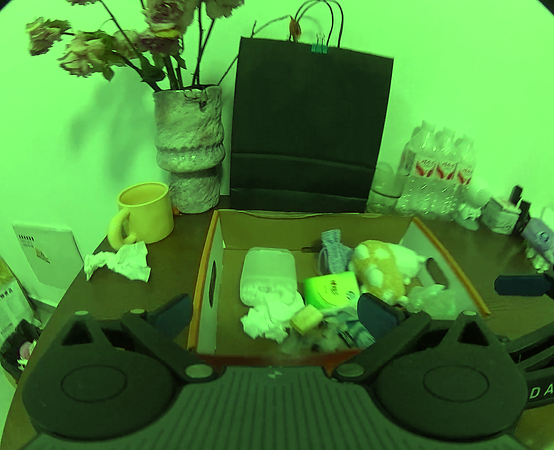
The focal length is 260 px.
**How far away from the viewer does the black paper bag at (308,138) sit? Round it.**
The camera is 41 cm from the black paper bag at (308,138).

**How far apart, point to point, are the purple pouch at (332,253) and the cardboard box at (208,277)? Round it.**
Roughly 18 cm in a straight line.

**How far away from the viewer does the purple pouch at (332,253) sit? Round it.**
The camera is 36 cm from the purple pouch at (332,253).

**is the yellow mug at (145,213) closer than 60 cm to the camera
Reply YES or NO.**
YES.

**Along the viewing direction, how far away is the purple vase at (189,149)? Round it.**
Approximately 41 cm.

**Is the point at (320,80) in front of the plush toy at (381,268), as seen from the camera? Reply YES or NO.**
NO.

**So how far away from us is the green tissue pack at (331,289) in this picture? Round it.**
Close to 30 cm.

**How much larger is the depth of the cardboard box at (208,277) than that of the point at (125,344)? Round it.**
Depth difference is 19 cm.

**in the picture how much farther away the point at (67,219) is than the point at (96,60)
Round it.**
Around 40 cm, I think.

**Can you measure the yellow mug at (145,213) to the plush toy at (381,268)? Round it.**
About 35 cm.

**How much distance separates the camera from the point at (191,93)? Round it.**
About 36 cm from the camera.

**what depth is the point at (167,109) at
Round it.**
Estimated at 37 cm.

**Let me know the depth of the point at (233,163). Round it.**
Maybe 43 cm.

